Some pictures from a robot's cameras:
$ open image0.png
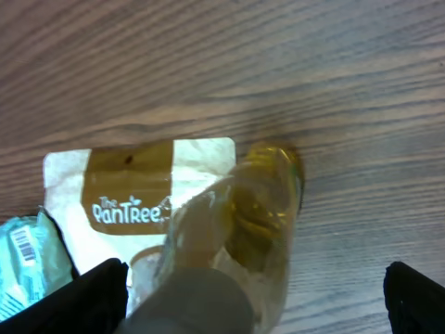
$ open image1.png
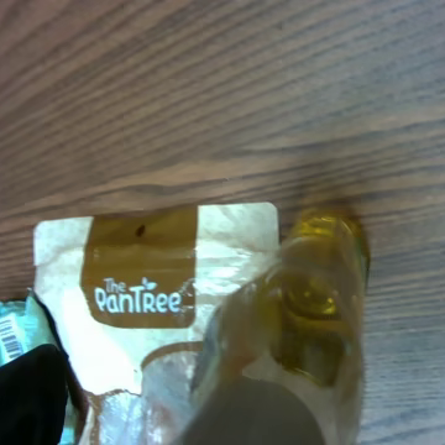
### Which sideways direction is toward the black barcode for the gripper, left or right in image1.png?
left

